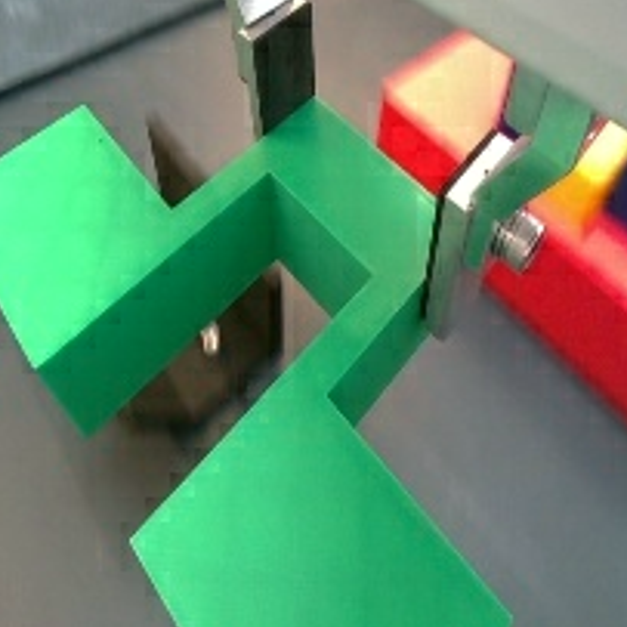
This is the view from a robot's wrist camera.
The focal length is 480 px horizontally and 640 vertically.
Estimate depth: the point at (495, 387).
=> 265 mm or so.
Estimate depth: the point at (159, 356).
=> 152 mm or so.
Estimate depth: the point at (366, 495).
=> 104 mm or so.
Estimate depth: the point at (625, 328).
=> 235 mm or so.
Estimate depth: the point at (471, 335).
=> 282 mm or so.
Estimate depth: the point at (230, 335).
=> 268 mm or so.
